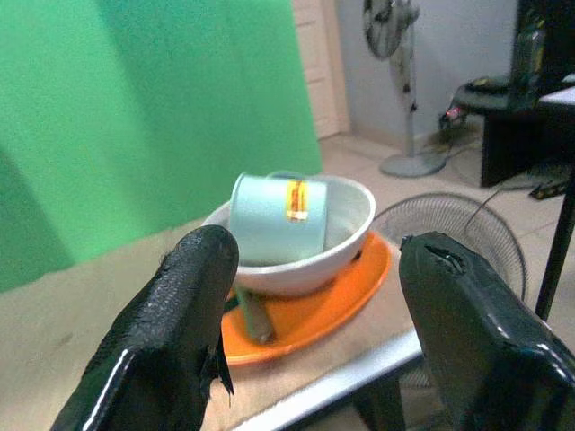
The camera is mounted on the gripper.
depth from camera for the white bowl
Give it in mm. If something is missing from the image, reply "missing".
286
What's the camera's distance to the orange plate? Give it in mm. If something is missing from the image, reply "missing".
307
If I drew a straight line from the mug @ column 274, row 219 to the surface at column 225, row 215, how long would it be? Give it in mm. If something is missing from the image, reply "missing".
99
